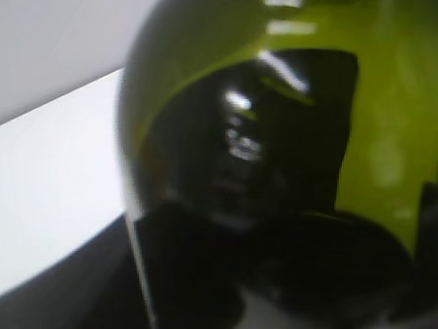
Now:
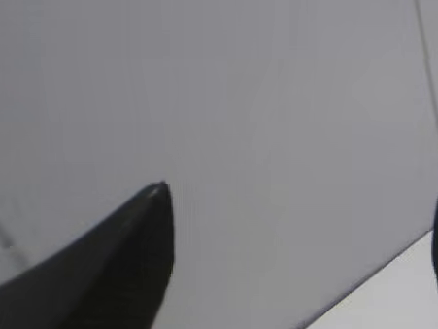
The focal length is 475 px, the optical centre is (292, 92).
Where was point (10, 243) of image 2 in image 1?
out of view
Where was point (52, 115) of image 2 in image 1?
out of view
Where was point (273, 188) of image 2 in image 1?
out of view
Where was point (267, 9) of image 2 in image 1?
out of view
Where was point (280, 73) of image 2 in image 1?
out of view
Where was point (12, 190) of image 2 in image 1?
out of view
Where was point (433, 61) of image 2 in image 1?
out of view
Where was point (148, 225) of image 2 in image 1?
on the gripper
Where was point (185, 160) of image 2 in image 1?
out of view
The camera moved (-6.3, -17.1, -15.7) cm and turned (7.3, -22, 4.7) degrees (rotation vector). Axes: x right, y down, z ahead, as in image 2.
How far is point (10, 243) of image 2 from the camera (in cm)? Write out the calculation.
In image 1: out of view, so can't triangulate
Depth by eye ≈ 34.3 cm
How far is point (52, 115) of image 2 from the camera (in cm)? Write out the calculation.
In image 1: out of view, so can't triangulate
Depth by eye ≈ 32.9 cm
